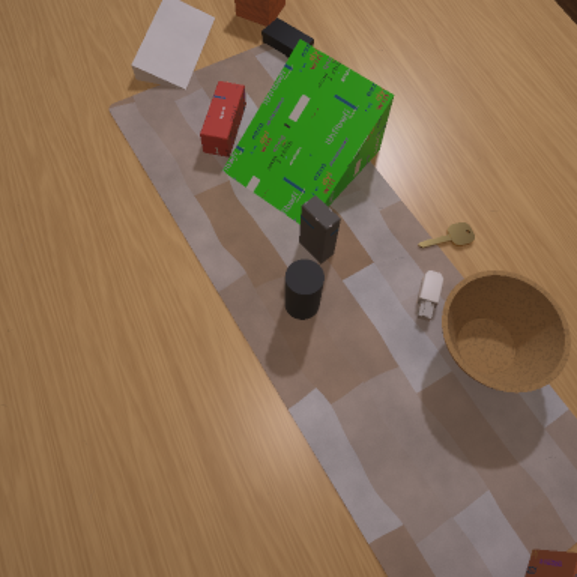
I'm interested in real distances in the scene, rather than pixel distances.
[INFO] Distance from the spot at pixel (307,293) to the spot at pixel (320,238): 6 centimeters
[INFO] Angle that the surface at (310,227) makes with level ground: 90 deg
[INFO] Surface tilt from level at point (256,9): 90 deg
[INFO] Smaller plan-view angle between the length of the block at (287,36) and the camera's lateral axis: 38 deg
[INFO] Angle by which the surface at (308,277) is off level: 0 deg
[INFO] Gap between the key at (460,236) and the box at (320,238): 8 centimeters
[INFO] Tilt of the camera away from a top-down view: 24 deg
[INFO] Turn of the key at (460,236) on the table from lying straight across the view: 16 deg
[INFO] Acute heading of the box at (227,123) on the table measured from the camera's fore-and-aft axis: 10 deg
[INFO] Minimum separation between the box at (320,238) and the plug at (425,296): 8 centimeters
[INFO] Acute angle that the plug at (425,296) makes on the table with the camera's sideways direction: 72 deg
